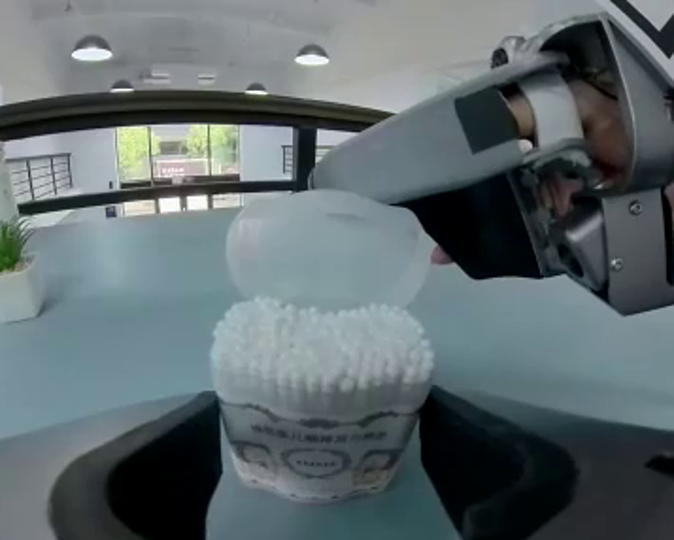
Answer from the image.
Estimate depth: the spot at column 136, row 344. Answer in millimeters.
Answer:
~175 millimeters
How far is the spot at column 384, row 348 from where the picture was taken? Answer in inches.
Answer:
~3.6 inches
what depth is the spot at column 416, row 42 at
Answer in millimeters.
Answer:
~3602 millimeters
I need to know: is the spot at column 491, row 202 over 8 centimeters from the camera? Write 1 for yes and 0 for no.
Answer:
1
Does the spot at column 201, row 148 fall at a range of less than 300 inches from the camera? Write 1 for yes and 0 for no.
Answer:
1
